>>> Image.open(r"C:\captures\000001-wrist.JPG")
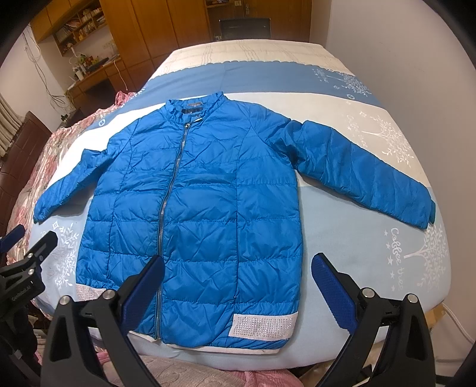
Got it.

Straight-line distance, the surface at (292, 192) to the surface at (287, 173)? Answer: 37 millimetres.
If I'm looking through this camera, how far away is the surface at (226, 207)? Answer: 289 millimetres.
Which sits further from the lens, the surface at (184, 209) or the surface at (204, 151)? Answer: The surface at (204, 151).
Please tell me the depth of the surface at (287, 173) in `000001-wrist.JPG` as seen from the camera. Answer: 314 millimetres.
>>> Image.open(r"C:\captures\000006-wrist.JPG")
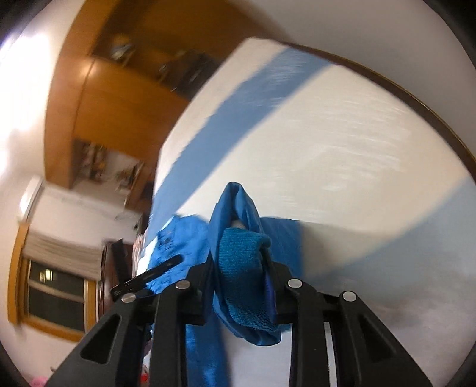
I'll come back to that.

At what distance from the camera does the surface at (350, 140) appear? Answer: 213 millimetres.
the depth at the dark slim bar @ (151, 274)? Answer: 276 millimetres.
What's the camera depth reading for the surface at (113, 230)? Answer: 2408 millimetres.
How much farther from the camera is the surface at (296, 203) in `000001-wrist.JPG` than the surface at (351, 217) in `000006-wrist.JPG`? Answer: 98 millimetres.
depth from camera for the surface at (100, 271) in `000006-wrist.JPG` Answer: 1879 millimetres.
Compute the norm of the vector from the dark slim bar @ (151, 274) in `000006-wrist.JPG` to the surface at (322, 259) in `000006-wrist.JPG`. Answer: 272 millimetres.
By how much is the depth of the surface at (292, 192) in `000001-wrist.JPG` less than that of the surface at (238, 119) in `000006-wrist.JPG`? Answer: 170 millimetres.
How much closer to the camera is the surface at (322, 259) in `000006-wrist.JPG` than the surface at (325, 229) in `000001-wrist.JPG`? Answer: 79 millimetres.
